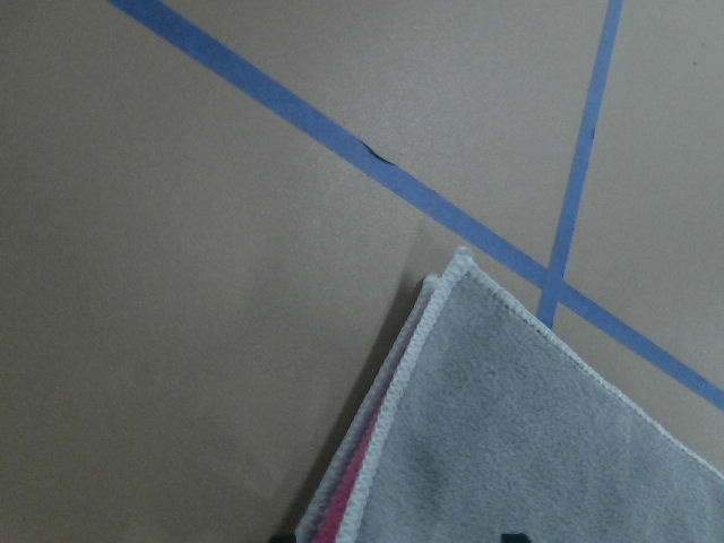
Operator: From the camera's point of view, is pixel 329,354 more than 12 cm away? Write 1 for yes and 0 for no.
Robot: 1
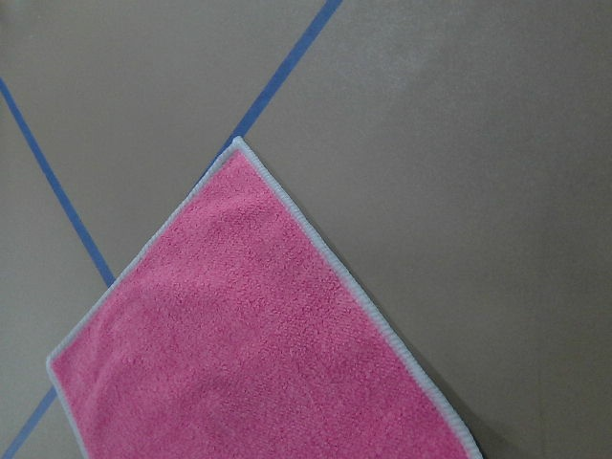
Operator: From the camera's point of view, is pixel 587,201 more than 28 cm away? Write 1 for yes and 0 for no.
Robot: 0
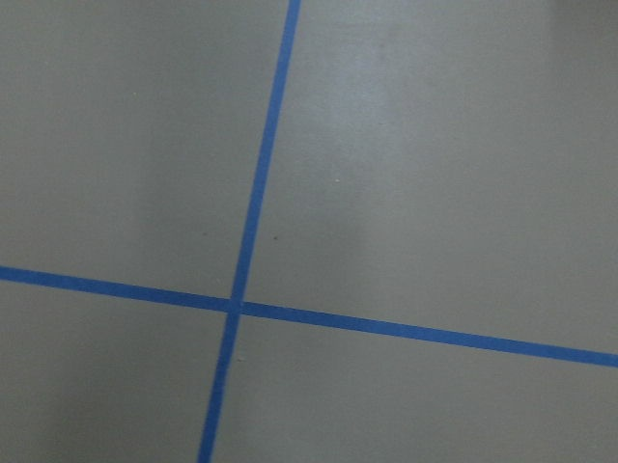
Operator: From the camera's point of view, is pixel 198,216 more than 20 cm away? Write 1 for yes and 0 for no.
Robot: 1
